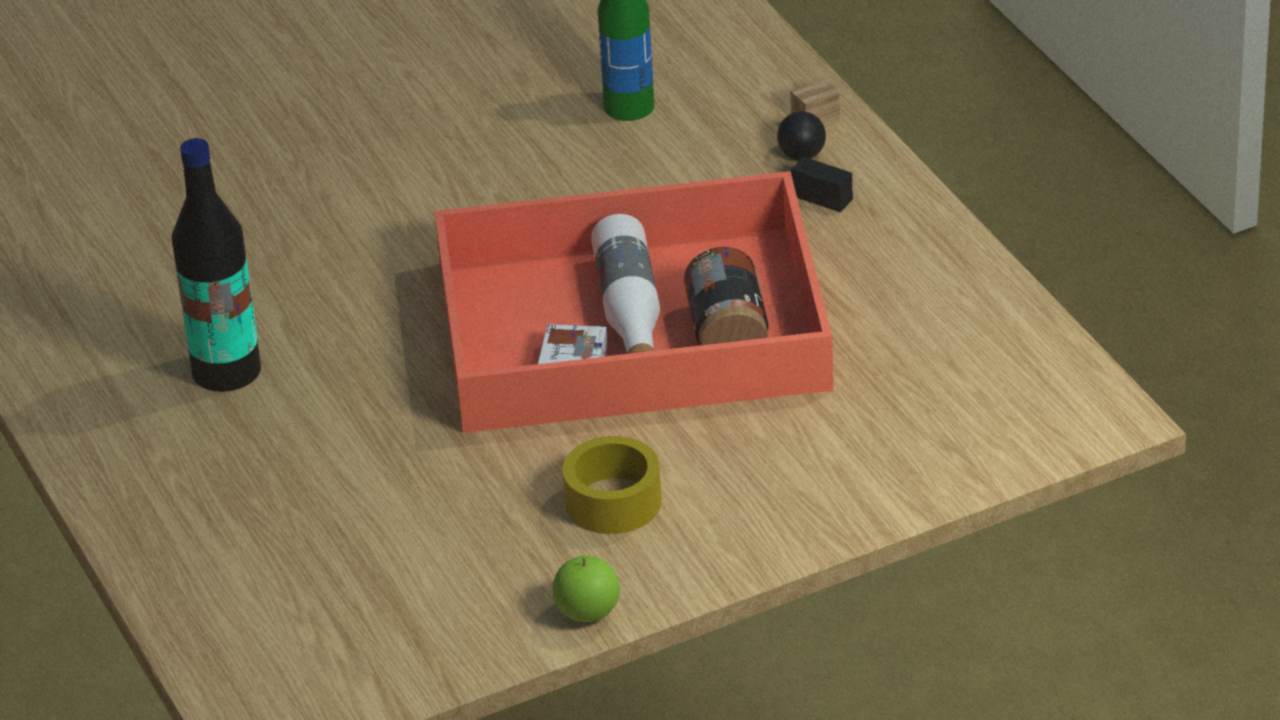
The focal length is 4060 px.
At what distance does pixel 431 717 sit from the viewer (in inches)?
157.23

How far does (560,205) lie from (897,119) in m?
1.778

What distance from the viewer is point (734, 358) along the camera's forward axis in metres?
4.309

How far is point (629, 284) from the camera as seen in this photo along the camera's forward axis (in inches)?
173.69

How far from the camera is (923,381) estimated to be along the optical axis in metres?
4.357

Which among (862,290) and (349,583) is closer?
(349,583)

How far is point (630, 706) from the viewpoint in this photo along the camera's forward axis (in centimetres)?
523.7

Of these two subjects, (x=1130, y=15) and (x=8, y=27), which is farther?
(x=1130, y=15)

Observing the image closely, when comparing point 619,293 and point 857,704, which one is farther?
point 857,704

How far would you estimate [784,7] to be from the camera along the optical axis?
6.471 meters

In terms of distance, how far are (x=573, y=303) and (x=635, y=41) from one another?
14.69 inches

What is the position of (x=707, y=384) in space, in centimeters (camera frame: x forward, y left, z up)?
(432.6, -7.2, -2.6)

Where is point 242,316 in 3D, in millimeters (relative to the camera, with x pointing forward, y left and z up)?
(4354, 427, 47)

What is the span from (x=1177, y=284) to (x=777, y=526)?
5.968 ft

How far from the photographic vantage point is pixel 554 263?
178.98 inches

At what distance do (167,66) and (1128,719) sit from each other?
4.826ft

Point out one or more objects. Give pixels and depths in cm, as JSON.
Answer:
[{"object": "jar", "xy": [725, 297], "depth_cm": 435.4}, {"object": "bottle", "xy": [626, 280], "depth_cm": 441.8}]

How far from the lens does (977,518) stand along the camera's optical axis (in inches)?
165.21
